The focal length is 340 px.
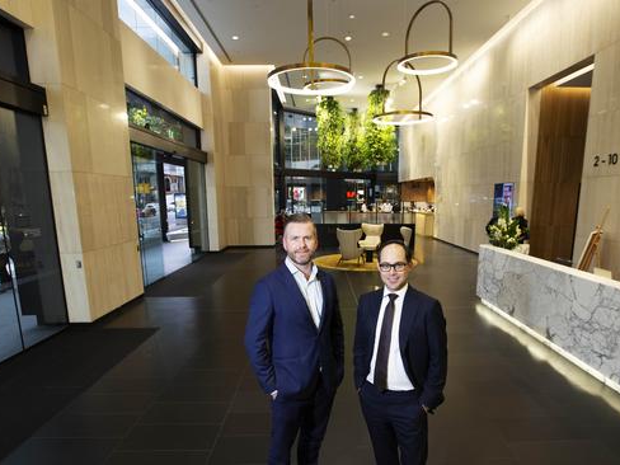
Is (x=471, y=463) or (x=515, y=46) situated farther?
(x=515, y=46)

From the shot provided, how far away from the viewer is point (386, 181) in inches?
857

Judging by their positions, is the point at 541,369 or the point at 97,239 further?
the point at 97,239

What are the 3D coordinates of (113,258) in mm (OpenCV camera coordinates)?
(-3193, 427, 5761)

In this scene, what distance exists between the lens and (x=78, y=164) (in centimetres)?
497

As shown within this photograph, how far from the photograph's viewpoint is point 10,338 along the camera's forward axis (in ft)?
14.7

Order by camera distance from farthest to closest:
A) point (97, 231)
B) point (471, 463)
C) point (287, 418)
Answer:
point (97, 231) > point (471, 463) > point (287, 418)

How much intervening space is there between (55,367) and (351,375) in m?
3.41

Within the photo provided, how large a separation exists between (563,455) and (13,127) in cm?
680

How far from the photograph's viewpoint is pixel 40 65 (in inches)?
185

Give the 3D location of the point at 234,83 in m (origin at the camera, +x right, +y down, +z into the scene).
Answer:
(-2.61, -5.27, 12.05)

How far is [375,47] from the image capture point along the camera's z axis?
1041 centimetres

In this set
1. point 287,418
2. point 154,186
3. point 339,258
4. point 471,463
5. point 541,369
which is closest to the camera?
point 287,418

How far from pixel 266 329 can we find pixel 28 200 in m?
4.70

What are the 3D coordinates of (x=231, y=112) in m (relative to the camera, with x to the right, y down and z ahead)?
(-2.71, -4.25, 12.10)

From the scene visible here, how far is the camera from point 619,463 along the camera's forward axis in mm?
2296

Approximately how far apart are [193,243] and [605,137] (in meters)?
10.4

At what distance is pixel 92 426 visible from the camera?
3035 mm

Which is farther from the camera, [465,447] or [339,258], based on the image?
[339,258]

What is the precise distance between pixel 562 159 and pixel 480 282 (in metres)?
4.87

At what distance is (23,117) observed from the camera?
4.66 metres

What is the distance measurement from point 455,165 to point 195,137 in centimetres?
919

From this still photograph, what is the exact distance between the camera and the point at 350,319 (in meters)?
5.16
